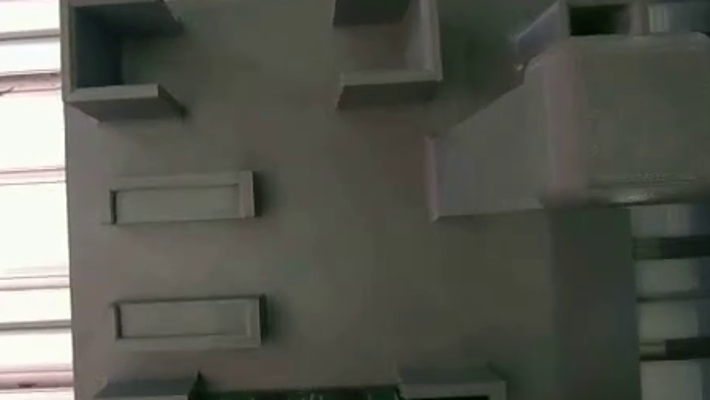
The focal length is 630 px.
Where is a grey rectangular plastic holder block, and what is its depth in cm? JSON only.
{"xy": [163, 324], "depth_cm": 23.3}
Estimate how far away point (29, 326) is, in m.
0.253
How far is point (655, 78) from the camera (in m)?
0.102
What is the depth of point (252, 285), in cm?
24.1
